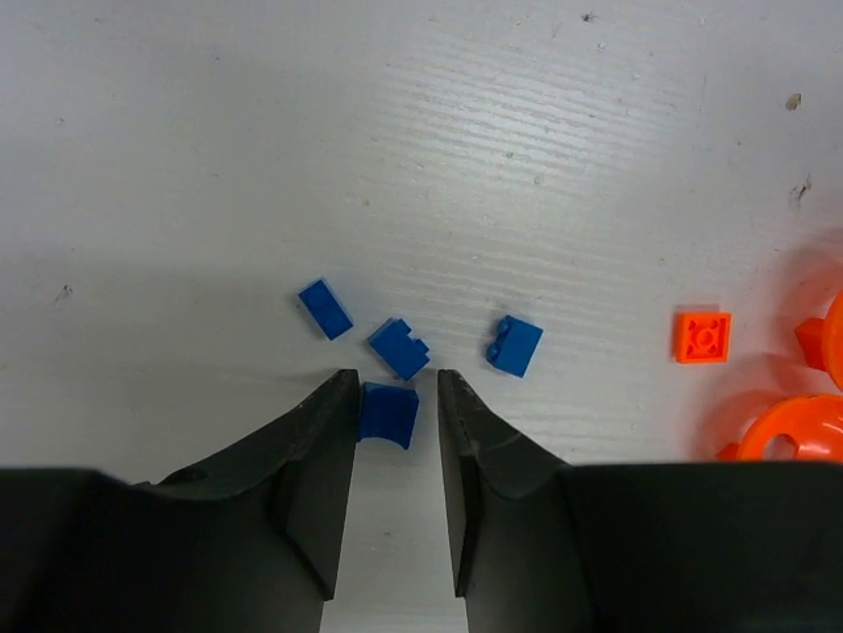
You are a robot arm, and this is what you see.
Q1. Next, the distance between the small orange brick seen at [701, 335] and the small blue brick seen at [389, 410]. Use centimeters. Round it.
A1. 10 centimeters

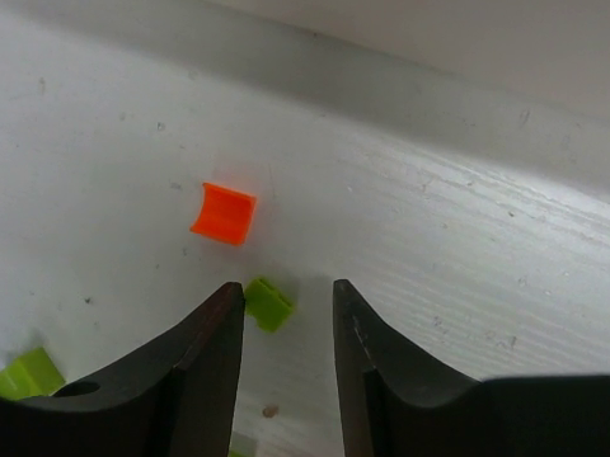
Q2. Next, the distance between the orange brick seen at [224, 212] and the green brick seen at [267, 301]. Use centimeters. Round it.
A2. 3 centimeters

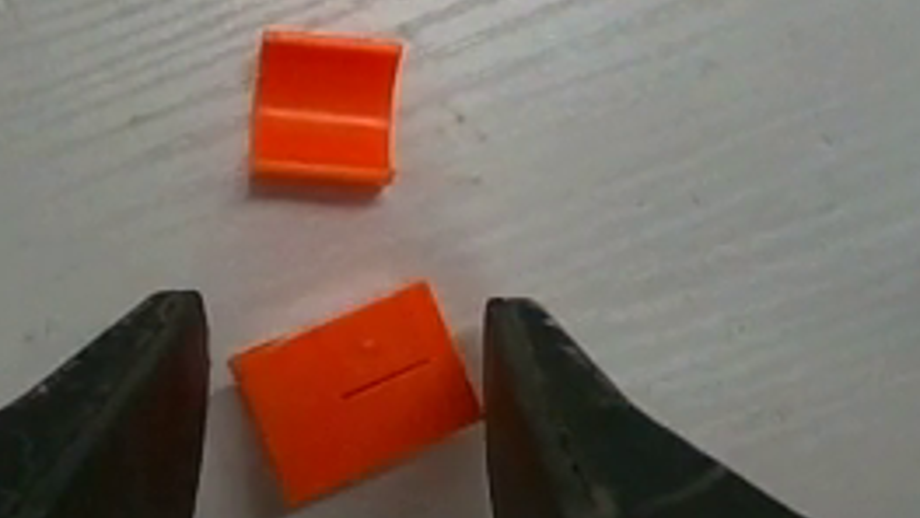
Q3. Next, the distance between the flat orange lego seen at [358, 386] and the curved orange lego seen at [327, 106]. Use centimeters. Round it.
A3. 3 centimeters

